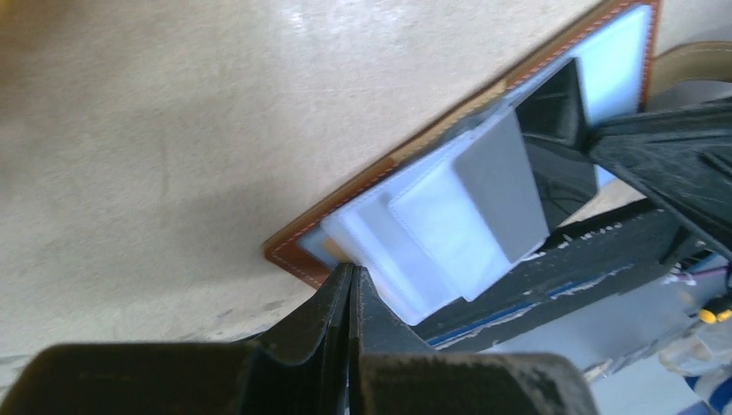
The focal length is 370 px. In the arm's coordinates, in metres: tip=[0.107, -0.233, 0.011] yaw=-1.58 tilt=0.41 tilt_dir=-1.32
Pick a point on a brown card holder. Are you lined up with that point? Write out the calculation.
Brown card holder: at (286, 254)
Where the gripper would land: (345, 258)
Error right in the image ≈ -0.023 m
Error up in the image ≈ 0.014 m
Image right, in the arm's axes = (cos(yaw), sin(yaw)) = (cos(-1.58), sin(-1.58)) = (-0.009, -1.000)
Image up, in the arm's axes = (-sin(yaw), cos(yaw)) = (1.000, -0.009)
Move = error right × image right + error up × image up = -0.023 × (-0.009, -1.000) + 0.014 × (1.000, -0.009) = (0.014, 0.023) m
Target = tip + move = (0.107, -0.233) + (0.014, 0.023) = (0.121, -0.210) m
Length of the move = √(0.014² + 0.023²) = 0.027 m
Lined up (within 0.02 m)? 0.027 ≥ 0.02, so no
